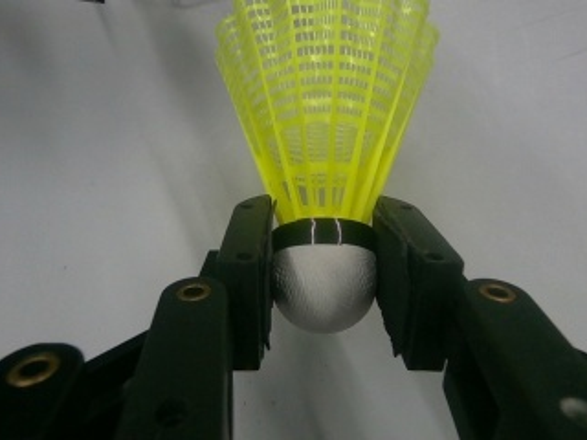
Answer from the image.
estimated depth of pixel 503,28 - 0.22 meters
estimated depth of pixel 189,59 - 0.20 meters
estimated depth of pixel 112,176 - 0.16 meters
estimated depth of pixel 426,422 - 0.11 meters
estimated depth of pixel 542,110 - 0.18 meters
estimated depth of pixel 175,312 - 0.06 meters
